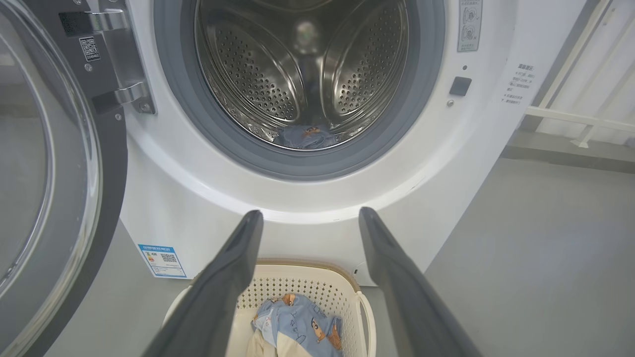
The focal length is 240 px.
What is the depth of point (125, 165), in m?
0.274
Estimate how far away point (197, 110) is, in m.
0.300
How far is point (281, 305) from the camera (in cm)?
43.5
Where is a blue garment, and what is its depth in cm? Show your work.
Position in the image: (291, 316)
Edges: (257, 312), (340, 335)
Span in the image = √((340 − 257)² + (335 − 312)²) = 86 px
Real span ≈ 15.2 cm
Distance from the camera = focal length × real span / span in the image = 240 × 15.2 / 86 = 42.4 cm
